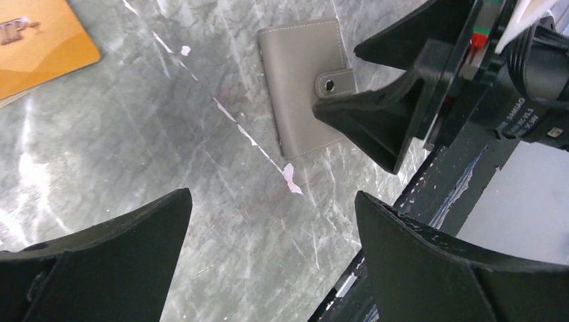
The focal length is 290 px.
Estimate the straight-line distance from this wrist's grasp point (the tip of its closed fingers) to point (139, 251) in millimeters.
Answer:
69

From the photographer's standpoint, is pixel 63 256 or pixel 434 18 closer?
pixel 63 256

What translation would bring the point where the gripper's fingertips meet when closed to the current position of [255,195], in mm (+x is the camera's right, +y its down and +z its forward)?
(-17, 10, 97)

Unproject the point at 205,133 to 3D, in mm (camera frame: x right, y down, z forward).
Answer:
(-59, -22, 219)

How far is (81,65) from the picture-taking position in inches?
6.75

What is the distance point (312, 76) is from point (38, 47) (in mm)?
183

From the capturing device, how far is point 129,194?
0.200 m

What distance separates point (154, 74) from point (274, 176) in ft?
0.398

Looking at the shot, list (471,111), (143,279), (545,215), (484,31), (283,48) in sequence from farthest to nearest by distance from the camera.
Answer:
1. (545,215)
2. (283,48)
3. (471,111)
4. (484,31)
5. (143,279)

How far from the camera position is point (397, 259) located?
9.3 cm

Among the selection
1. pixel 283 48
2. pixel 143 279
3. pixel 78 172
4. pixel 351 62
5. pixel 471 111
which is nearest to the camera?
pixel 143 279

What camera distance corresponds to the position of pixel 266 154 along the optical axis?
24.6 centimetres

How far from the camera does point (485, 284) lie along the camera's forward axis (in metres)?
0.053

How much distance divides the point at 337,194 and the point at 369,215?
0.165 meters

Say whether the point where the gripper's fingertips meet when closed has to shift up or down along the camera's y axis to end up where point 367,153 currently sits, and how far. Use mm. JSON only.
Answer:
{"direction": "up", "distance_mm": 25}

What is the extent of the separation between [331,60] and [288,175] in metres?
0.107

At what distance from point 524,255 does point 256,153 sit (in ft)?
1.803

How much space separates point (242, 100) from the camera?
0.230m

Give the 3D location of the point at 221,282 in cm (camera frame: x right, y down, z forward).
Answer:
(-5.2, 10.0, 24.1)

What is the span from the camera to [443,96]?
13.4cm

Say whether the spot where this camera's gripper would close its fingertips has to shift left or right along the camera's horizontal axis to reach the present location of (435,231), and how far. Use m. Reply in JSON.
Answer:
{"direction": "right", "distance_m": 0.056}

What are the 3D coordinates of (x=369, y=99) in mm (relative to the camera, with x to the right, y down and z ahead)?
(54, -40, 182)

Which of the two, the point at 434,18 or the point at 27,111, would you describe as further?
the point at 434,18

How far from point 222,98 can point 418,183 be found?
0.251 metres

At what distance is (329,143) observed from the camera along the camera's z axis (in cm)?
26.2

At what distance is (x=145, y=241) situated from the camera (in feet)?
0.330
